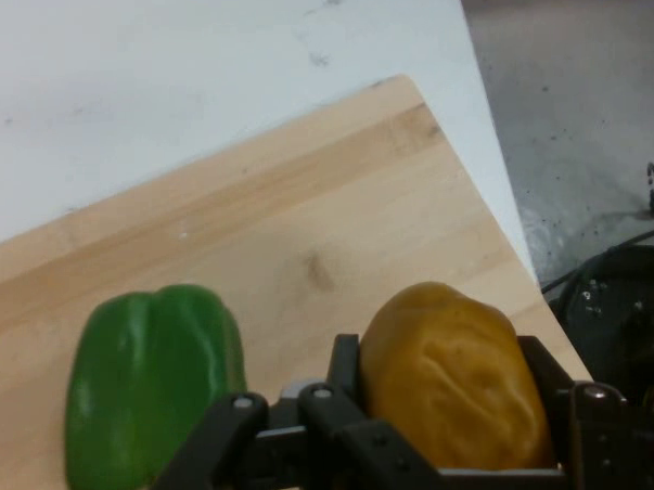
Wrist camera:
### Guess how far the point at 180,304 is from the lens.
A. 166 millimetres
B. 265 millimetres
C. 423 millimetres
B

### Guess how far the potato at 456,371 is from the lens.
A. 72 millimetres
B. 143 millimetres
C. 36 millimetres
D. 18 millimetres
B

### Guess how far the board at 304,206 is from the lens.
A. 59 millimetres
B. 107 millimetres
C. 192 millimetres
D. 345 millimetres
D

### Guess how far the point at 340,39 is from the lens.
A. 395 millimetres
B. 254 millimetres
A

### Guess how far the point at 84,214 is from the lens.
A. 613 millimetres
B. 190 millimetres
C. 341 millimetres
C

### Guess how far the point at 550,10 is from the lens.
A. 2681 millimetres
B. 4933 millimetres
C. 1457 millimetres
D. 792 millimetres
C

